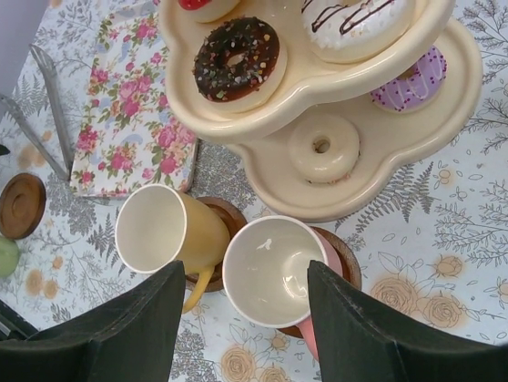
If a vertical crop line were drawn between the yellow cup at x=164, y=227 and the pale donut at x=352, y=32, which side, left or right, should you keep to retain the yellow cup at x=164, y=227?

left

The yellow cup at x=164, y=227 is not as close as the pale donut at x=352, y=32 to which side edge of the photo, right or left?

right

